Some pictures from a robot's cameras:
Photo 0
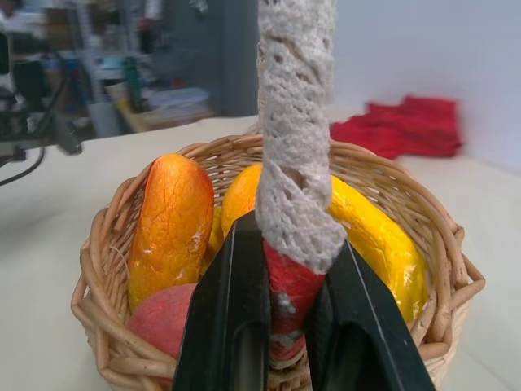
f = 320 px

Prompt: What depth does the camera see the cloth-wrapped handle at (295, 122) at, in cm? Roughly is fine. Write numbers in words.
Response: six centimetres

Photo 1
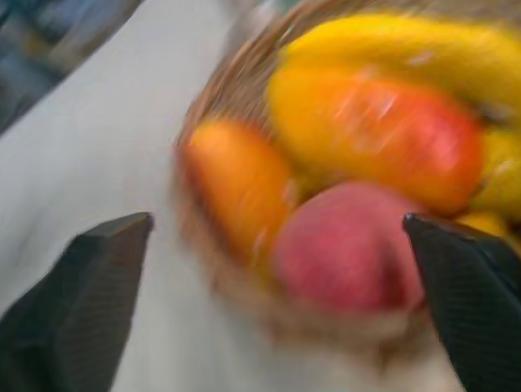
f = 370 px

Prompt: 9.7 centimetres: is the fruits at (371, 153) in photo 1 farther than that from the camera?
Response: yes

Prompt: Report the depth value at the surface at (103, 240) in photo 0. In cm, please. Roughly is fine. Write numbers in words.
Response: nineteen centimetres

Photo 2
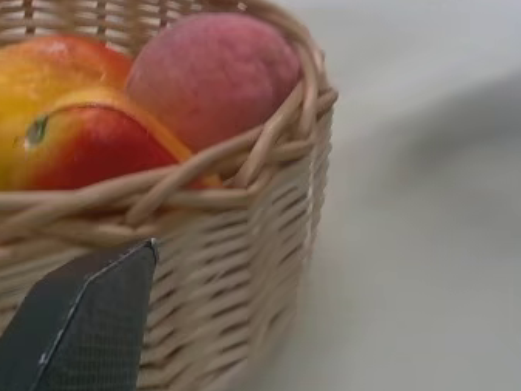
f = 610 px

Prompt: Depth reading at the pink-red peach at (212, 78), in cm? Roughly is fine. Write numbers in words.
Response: twenty-two centimetres

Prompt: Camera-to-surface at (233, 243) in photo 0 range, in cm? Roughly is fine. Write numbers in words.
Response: seven centimetres

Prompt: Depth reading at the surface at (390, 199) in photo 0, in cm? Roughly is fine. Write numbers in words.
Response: twenty-three centimetres

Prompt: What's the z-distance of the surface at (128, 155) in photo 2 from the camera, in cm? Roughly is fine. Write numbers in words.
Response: seventeen centimetres

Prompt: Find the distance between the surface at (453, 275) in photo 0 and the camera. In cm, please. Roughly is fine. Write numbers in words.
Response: sixteen centimetres

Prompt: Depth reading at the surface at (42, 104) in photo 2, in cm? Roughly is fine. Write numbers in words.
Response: twenty-one centimetres

